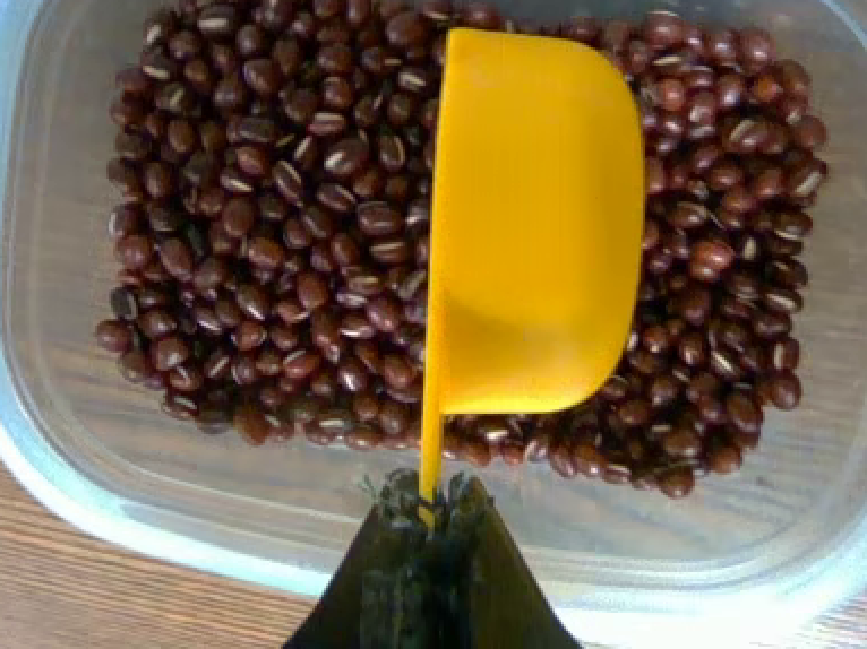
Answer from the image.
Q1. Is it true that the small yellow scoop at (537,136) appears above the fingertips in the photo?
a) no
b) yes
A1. b

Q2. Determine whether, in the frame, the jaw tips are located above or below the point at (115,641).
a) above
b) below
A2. a

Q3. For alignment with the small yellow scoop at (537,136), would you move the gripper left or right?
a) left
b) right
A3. b

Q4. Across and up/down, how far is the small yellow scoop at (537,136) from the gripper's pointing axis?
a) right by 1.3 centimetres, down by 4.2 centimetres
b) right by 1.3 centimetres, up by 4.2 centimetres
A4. b

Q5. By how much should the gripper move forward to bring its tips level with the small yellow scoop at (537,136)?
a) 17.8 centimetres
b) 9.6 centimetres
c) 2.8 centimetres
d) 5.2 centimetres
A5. c

